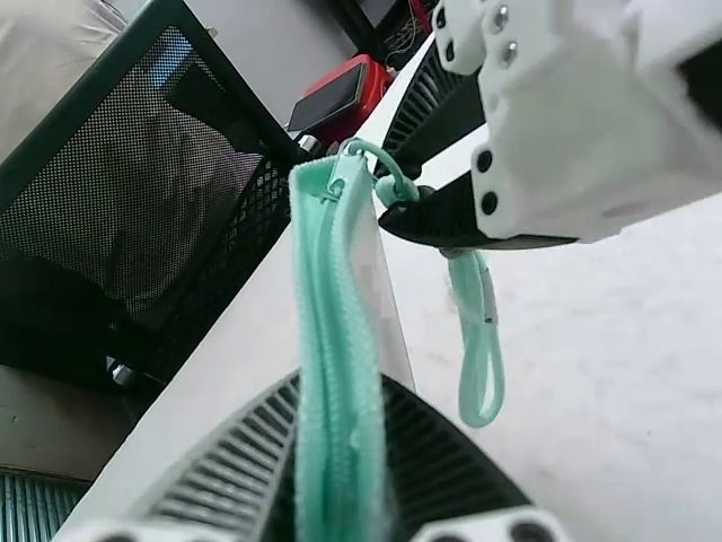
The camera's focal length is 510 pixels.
1. Please report how much more distance separates the camera from the spot at 573,401 than from the spot at 416,510. Measure in cm.
Depth difference is 17cm.
2. Please report how much more distance separates the camera from the spot at 122,185 than from the spot at 457,487. Measure in cm.
Depth difference is 69cm.
3. is the spot at 634,270 more distant from the lens than the spot at 652,526
yes
4. How far is the spot at 568,436 from me, looking through this camera? Measure in cm.
About 25cm from the camera.
5. Give me the direct distance from the spot at 568,436 to the spot at 122,185. Measure in cm.
Roughly 73cm.
6. Estimate the real-world distance between the spot at 634,270 and the spot at 457,487. Measure in cm.
I'd say 23cm.
7. Checking: how far is the spot at 652,526 from the spot at 573,401? Measure in cm.
The distance is about 6cm.
